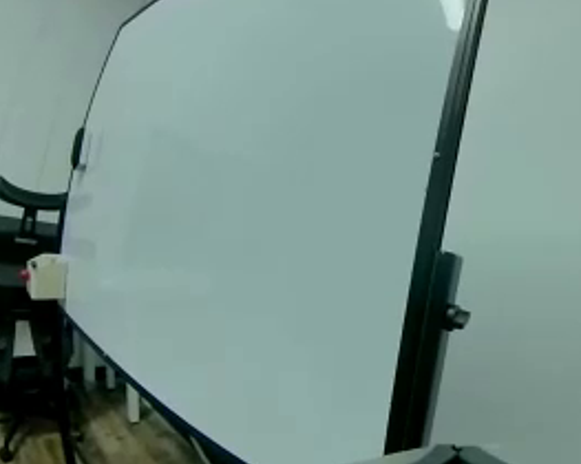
Query: Which is the more distant of the board near column 255, row 169 and point column 323, row 427?
Result: the board near column 255, row 169
Query: Which is the more distant of point column 520, row 445 and point column 414, row 12?
Result: point column 520, row 445
Query: Which is the more distant of point column 188, row 142 and point column 310, row 407?
Result: point column 188, row 142
Query: Which is the more distant of point column 350, row 431 and point column 456, row 370?
Result: point column 456, row 370
Query: How far off is the board near column 255, row 169 from point column 310, row 407?
Result: 11.4 in
